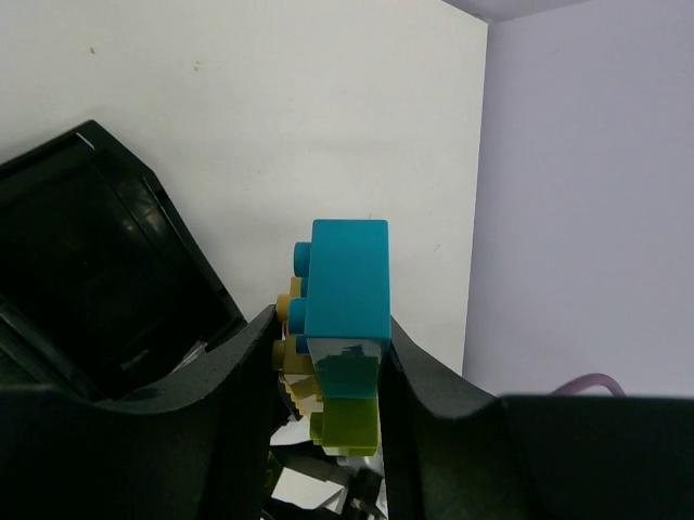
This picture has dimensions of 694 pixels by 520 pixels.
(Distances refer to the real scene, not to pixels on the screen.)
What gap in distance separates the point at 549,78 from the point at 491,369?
0.540 metres

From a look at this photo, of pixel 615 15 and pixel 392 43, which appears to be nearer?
pixel 392 43

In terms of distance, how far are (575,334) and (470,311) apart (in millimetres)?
196

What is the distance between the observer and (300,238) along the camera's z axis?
483 mm

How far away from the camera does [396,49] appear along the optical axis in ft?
1.763

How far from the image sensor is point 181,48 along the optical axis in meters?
0.352

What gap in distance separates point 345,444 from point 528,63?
73.3cm

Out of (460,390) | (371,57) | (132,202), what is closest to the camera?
(460,390)

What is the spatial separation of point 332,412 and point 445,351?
0.669 metres

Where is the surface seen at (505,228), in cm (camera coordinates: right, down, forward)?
(29.1, -6.3, 76.7)

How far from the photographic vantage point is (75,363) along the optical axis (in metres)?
0.266

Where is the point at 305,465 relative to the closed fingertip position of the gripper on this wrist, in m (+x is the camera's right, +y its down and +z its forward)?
(-0.026, 0.142, 0.183)

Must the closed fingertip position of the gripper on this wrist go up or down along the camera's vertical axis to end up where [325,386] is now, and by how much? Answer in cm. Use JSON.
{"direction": "down", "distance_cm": 2.0}

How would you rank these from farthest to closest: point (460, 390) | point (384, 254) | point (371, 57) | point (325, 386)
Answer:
point (371, 57)
point (325, 386)
point (384, 254)
point (460, 390)

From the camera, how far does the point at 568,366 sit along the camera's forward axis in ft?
2.426

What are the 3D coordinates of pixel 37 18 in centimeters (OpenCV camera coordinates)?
(-20.7, -16.4, 28.2)

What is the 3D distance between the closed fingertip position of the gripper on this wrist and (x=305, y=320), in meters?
0.054

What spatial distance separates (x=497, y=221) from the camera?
0.776 meters

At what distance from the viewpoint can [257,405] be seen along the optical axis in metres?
0.102

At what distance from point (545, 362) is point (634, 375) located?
5.40 inches

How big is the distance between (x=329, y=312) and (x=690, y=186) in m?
0.684

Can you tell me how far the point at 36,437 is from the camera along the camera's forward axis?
35 millimetres

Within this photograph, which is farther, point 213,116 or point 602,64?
point 602,64

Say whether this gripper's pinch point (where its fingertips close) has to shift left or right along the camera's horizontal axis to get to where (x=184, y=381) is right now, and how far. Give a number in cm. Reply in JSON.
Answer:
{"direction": "left", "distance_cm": 2.5}

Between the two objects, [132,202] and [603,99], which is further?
[603,99]

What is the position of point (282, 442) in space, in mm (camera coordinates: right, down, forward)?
(-77, 219, 515)

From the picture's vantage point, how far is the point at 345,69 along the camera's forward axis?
0.483m
